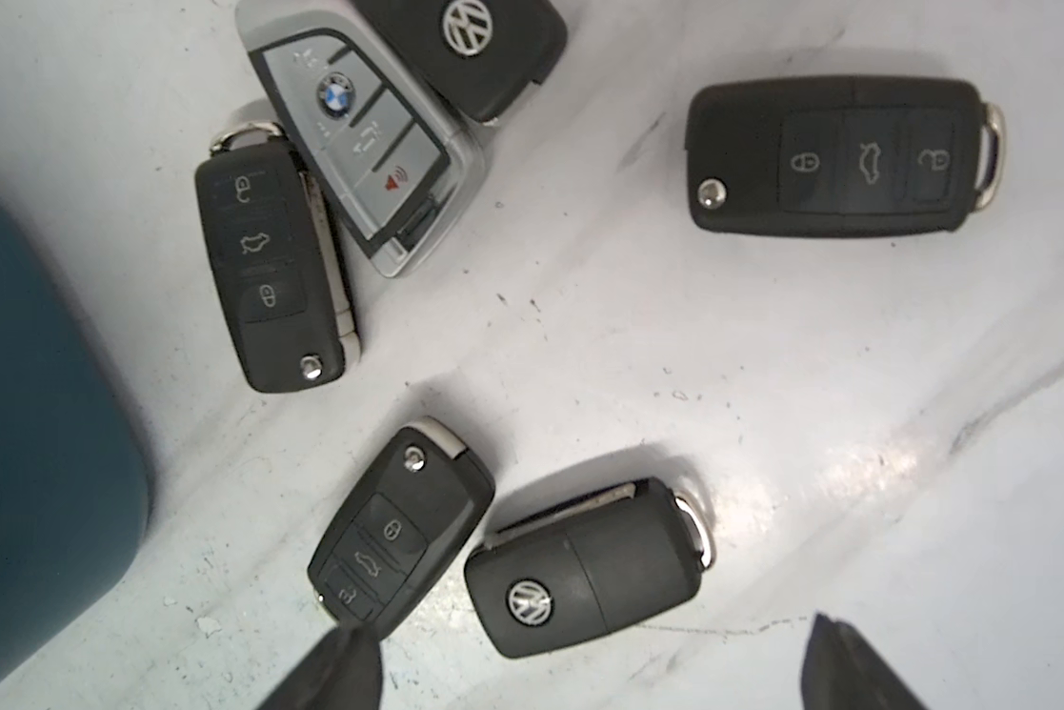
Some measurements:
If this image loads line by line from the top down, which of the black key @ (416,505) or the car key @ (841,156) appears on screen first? the car key
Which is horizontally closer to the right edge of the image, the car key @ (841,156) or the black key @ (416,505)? the car key
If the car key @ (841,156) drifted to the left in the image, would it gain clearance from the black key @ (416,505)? no
